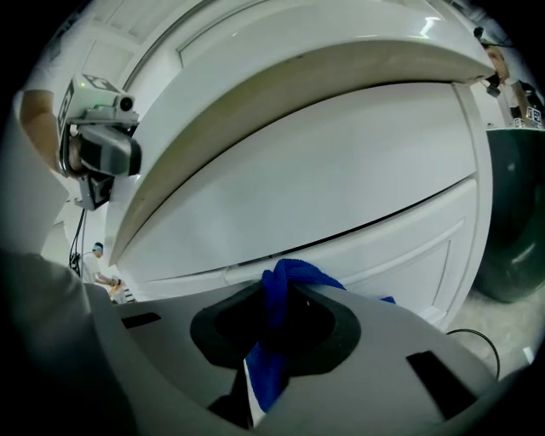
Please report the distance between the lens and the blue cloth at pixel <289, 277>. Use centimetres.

9.7 centimetres

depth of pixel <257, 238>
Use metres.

0.102 metres

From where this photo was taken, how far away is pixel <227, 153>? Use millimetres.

88 millimetres

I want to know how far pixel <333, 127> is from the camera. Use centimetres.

6.8 centimetres

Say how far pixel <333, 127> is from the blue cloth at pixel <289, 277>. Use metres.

0.112 metres

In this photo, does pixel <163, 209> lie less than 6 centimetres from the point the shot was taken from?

no

